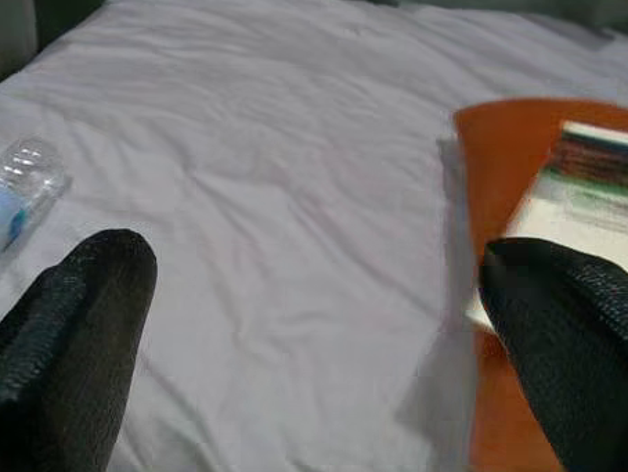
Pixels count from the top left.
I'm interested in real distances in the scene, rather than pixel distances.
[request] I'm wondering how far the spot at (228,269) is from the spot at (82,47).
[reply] about 55.3 centimeters
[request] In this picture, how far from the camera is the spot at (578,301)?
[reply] about 7.6 centimeters
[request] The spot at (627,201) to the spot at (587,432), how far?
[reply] about 42.4 centimeters
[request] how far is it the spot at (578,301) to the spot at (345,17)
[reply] about 100.4 centimeters
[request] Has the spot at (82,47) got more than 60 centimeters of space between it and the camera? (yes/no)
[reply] yes
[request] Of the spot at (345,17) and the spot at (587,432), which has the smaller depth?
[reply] the spot at (587,432)
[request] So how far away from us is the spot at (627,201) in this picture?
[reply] about 44.3 centimeters
